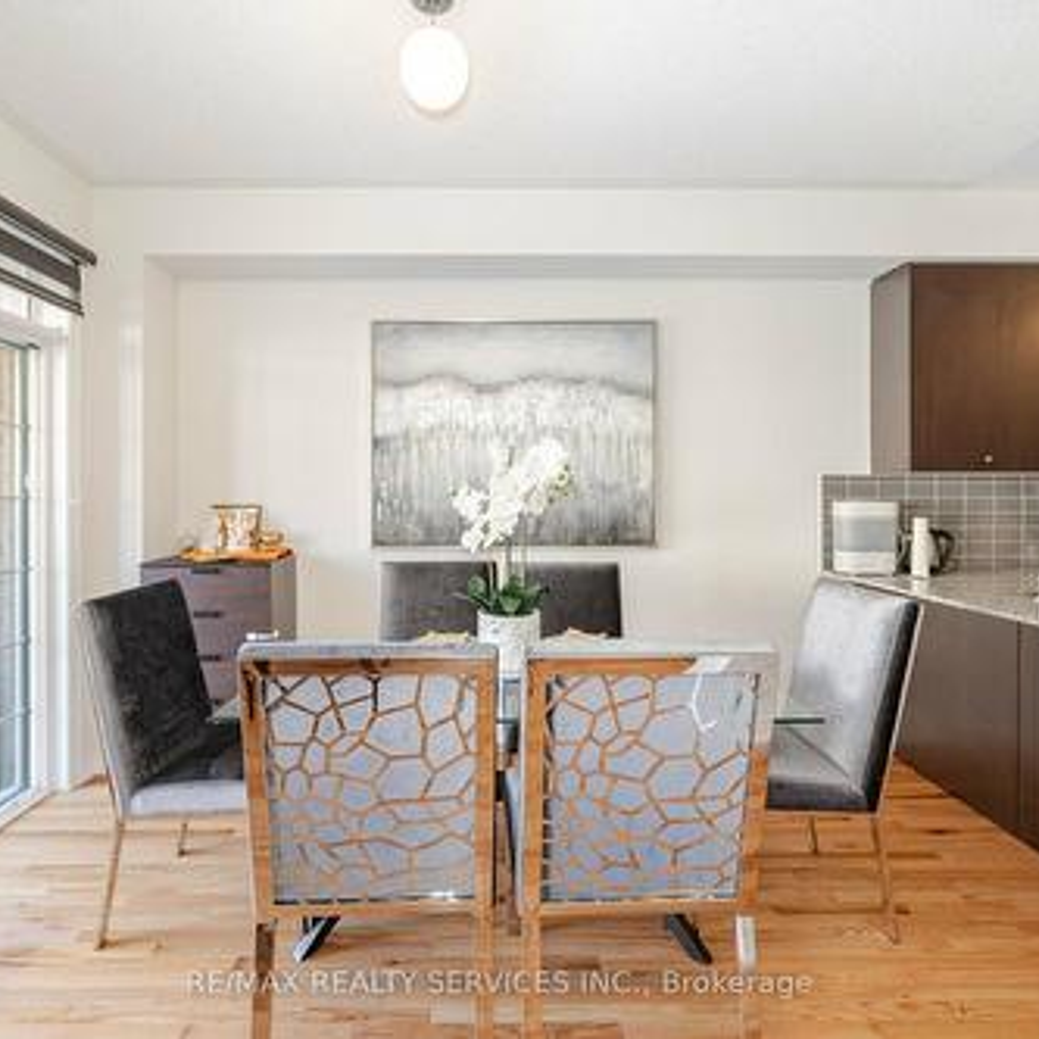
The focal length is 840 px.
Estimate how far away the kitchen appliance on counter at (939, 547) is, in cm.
377.7
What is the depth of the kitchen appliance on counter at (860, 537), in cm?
361.9
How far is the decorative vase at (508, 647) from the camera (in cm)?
219.9
